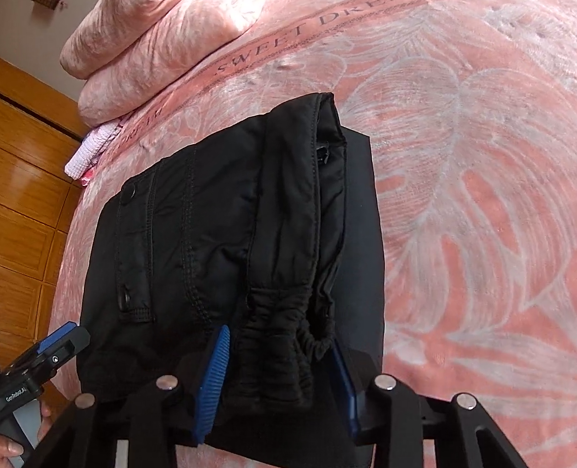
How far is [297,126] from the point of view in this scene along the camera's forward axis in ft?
0.44

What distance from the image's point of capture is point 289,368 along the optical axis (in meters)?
0.10

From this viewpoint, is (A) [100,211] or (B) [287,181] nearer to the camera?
(B) [287,181]

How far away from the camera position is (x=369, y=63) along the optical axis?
0.825ft

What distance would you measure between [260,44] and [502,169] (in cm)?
44.1

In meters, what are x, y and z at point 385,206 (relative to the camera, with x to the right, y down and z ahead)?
(0.068, -0.020, 0.187)

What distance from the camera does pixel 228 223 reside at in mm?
141

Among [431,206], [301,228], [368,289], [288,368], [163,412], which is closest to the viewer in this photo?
[163,412]

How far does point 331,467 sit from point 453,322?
10.2cm

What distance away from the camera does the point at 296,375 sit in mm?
100

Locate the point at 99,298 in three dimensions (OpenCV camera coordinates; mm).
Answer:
(-155, 50, 188)

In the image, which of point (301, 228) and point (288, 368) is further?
point (301, 228)

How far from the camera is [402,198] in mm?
182

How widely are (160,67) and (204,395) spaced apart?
71.5cm

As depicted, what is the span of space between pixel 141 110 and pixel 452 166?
79.1 centimetres

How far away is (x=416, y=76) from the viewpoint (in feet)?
0.70

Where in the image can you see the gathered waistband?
[279, 351]

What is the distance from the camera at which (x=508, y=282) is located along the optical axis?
0.12 meters
